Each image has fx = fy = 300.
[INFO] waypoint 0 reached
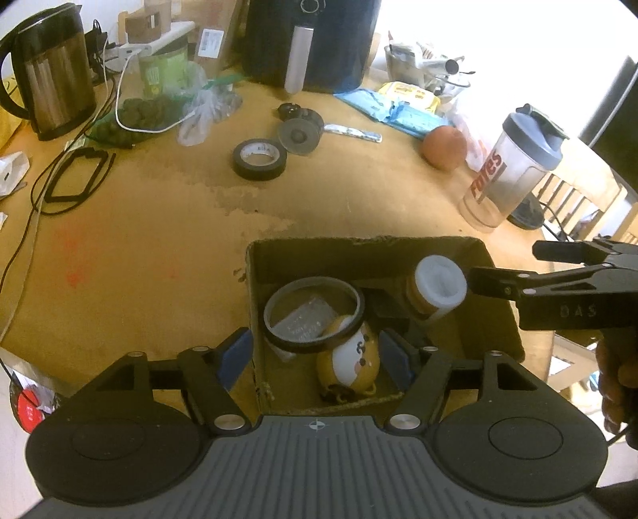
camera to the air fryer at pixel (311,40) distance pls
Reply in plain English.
Around 38.7 cm.
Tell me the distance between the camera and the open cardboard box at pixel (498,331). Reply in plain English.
It's about 24.1 cm away.
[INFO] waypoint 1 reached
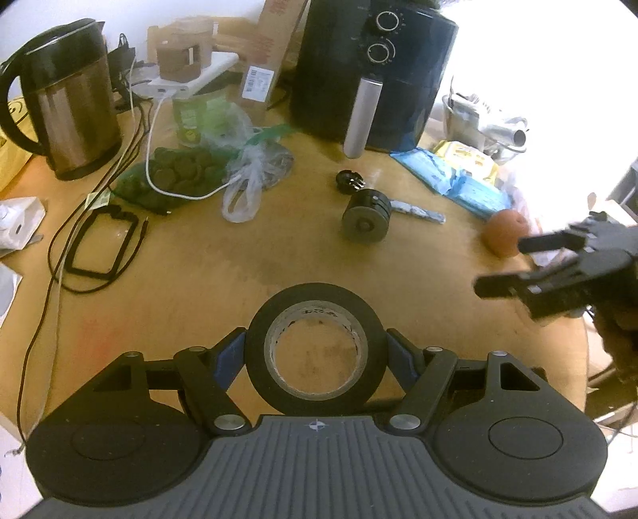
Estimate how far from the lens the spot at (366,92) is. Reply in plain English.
36.0 cm.
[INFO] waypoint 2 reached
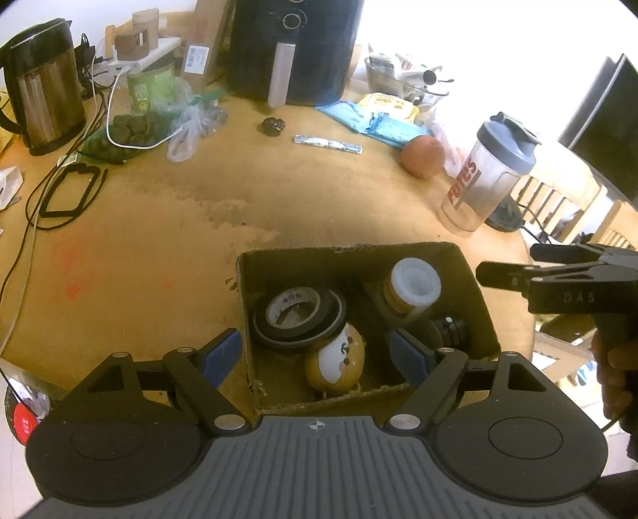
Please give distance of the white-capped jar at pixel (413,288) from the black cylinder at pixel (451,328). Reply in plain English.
About 5.4 cm.
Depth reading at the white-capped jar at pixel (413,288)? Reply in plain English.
About 27.5 cm from the camera.
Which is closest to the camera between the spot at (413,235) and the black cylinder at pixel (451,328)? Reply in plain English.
The black cylinder at pixel (451,328) is nearer the lens.
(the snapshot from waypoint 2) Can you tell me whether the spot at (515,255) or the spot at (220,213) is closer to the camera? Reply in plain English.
The spot at (220,213).
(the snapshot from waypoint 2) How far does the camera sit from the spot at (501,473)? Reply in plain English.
Looks like 3.8 cm.
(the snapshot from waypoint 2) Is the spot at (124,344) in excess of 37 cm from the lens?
no
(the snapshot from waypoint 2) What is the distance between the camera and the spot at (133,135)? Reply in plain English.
I'd estimate 36.9 cm.
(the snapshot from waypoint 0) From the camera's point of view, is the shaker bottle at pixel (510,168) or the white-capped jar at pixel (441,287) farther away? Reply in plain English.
The shaker bottle is the farther one.
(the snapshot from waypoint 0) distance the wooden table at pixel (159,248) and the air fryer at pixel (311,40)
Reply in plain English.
Roughly 40.0 cm in a straight line.
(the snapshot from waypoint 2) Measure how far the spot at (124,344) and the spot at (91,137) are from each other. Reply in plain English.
35.5 cm or so.
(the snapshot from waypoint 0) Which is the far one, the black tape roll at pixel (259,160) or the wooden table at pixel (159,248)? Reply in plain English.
The black tape roll, I'd say.
